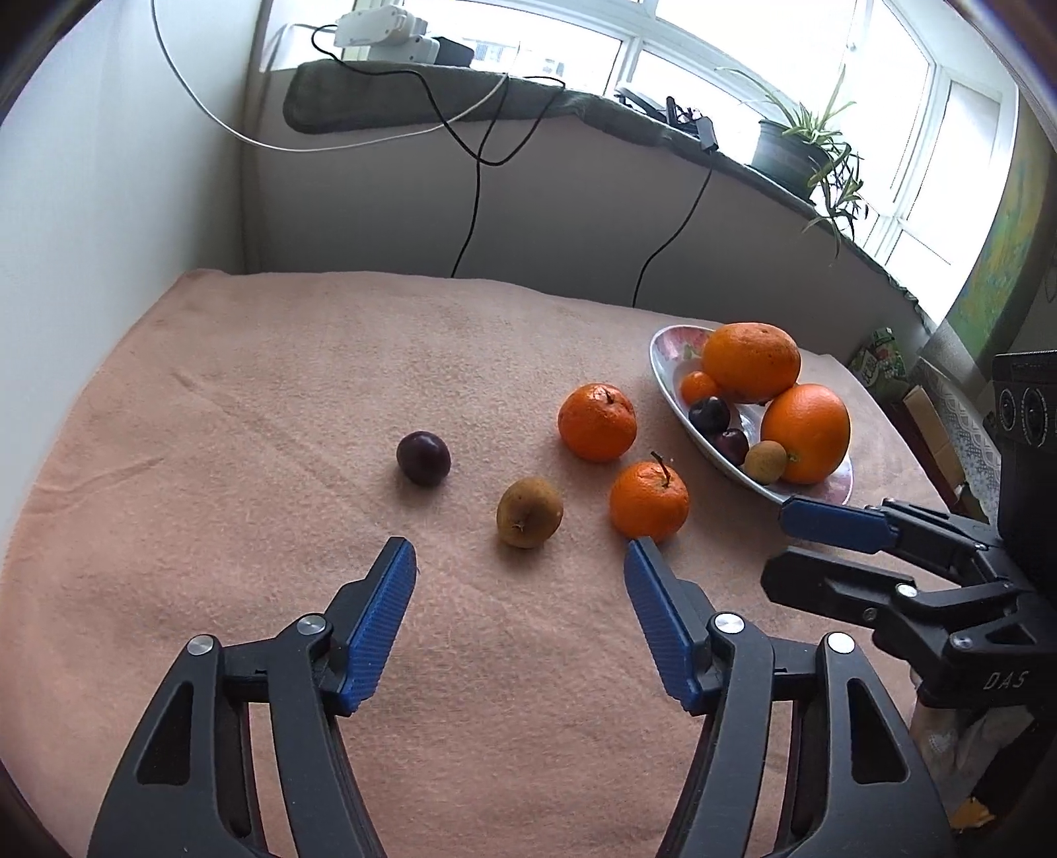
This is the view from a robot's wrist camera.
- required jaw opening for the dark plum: 25 mm
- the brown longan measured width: 26 mm
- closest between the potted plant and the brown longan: The brown longan
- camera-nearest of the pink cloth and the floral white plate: The pink cloth
